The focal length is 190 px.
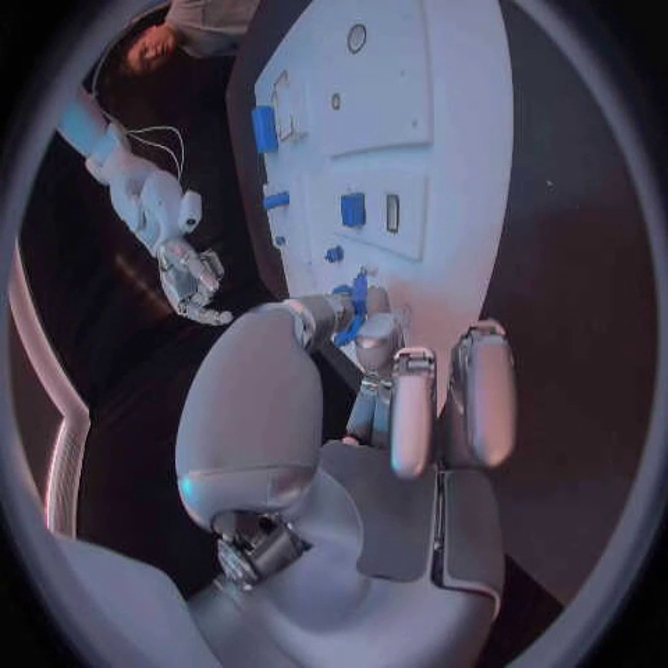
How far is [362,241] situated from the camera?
0.178m

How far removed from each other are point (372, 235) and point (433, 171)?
0.070 meters

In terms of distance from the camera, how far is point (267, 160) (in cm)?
27.5

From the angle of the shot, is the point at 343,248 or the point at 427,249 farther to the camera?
the point at 343,248

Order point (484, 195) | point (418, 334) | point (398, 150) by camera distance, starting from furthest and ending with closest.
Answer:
point (418, 334), point (398, 150), point (484, 195)

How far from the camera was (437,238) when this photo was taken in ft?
0.377

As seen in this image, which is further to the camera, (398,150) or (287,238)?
(287,238)

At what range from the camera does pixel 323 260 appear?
0.258 m

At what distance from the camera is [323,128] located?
5.80 inches

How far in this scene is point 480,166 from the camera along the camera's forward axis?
0.072 m

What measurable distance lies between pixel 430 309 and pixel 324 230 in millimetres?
149

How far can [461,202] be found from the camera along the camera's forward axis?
0.299 feet

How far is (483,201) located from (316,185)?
177 millimetres

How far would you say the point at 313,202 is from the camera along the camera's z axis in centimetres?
21.2

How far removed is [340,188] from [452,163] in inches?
4.38

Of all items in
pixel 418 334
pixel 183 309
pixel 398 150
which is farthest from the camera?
pixel 183 309

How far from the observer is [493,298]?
97mm

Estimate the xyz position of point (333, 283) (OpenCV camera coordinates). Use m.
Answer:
(-0.004, -0.059, 0.260)

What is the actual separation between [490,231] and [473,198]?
1.9cm

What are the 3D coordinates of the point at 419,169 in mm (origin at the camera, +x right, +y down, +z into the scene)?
(57, -91, 102)

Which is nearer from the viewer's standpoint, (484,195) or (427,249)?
(484,195)

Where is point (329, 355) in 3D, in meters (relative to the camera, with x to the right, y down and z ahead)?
(-0.015, 0.034, 0.399)

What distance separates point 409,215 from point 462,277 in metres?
0.052
